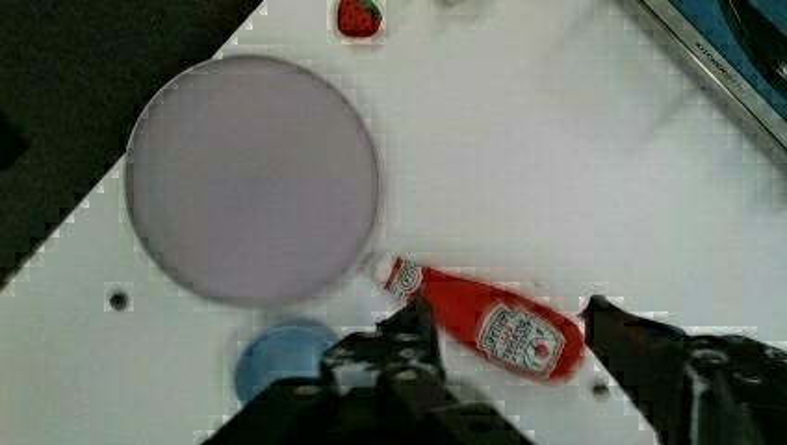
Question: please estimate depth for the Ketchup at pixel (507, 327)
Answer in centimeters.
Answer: I'd say 53.7 cm.

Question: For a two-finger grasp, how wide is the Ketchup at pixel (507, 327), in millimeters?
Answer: Probably around 60 mm.

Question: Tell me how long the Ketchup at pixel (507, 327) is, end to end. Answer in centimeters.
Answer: About 21.5 cm, I think.

